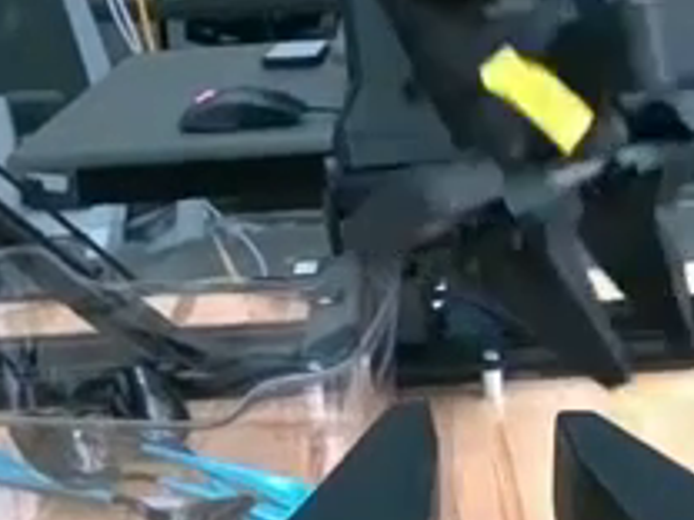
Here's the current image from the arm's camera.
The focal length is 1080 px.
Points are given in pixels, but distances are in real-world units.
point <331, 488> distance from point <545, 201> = 30.1 cm.
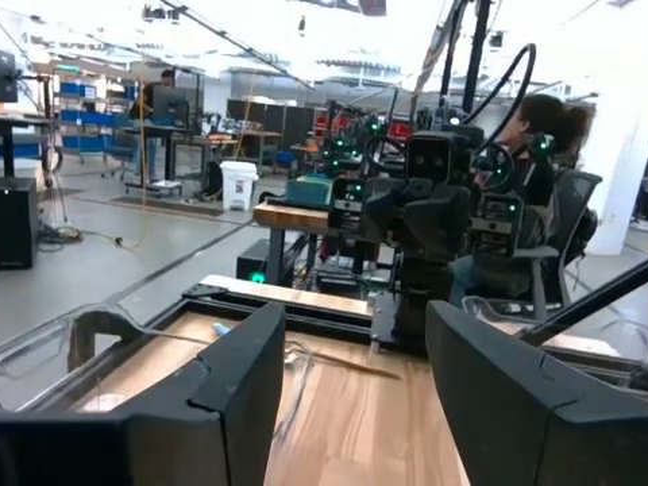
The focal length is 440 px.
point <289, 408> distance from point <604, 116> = 529.1 cm.
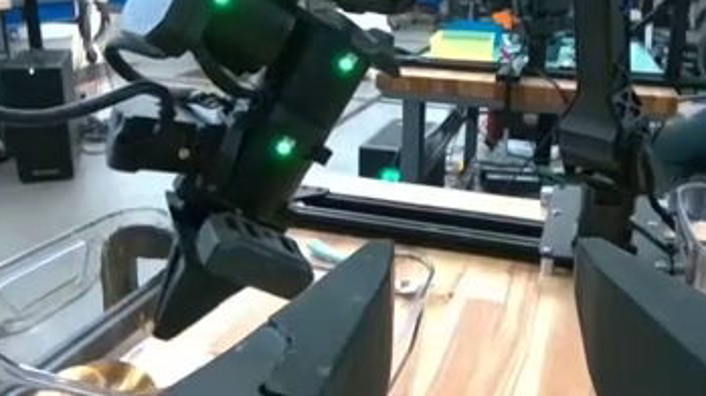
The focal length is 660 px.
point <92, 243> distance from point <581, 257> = 47.2 cm.
